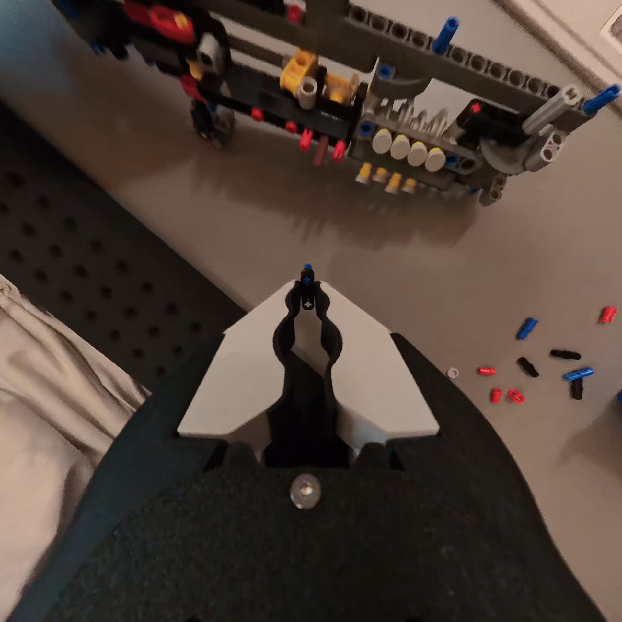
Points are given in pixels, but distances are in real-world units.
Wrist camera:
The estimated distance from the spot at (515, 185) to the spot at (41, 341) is 14.6 in.
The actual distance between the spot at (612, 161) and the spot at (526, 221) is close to 2.1 in.
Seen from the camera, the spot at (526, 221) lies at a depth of 6.6 in.
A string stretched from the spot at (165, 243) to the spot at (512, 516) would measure 8.7 in.
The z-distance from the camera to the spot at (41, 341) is 8.6 in.
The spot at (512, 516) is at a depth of 1.9 in.
